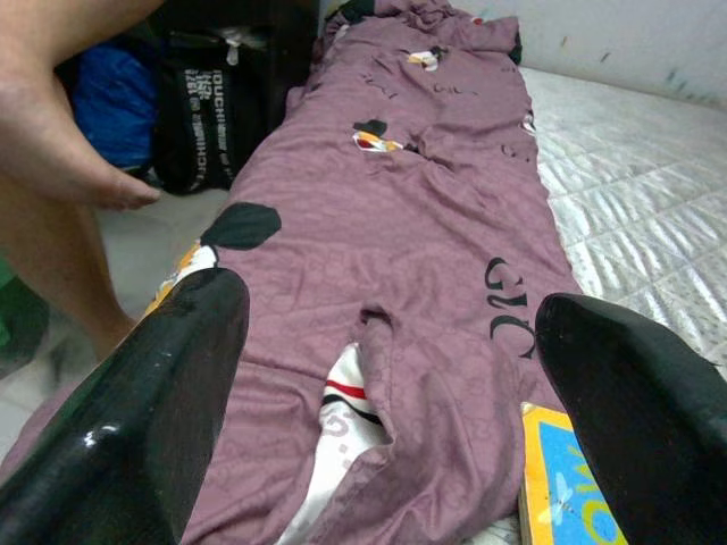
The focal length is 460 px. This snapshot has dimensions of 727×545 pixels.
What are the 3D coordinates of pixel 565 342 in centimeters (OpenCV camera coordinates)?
(3.9, 1.4, 9.0)

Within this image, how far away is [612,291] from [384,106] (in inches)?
19.60

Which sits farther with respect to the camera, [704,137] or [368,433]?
[704,137]

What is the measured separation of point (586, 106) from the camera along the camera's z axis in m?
1.11

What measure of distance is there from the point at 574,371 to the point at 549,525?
0.27 m

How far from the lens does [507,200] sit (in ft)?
2.00

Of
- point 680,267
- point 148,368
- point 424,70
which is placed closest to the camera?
point 148,368

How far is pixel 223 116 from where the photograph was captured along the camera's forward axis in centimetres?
116.4

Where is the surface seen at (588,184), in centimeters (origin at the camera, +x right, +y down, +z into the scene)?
(37.6, -14.3, 77.3)

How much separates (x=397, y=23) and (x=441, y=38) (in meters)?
0.12

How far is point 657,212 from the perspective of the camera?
730mm

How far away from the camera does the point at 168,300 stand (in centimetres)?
8.2

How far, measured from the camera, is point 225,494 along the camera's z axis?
0.26 metres

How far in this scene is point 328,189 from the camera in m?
0.60

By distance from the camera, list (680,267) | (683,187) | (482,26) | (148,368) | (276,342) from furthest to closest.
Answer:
1. (482,26)
2. (683,187)
3. (680,267)
4. (276,342)
5. (148,368)

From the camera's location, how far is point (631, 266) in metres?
0.60

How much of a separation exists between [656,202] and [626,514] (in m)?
0.83

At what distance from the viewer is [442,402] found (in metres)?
0.29

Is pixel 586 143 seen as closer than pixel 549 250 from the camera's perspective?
No

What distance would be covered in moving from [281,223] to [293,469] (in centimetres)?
30.8

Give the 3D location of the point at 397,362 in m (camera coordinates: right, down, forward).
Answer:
(0.021, 0.060, 0.298)

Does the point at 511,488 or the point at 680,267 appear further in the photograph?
the point at 680,267

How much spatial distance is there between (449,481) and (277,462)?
0.10 metres
